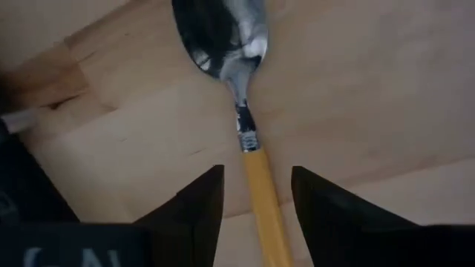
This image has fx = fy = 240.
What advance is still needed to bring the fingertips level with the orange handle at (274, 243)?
2.4 centimetres
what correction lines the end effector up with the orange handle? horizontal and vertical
right 1.3 centimetres, down 6.2 centimetres
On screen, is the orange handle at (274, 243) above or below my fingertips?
below
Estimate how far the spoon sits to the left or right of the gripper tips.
left 1.9 centimetres
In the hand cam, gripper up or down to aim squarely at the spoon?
up
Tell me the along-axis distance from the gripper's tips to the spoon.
2.8 centimetres
